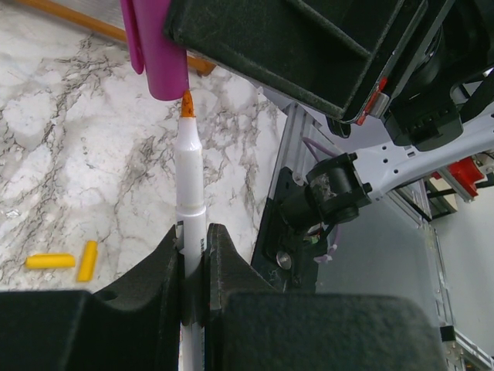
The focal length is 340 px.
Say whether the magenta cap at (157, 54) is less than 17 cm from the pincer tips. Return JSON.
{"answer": true}
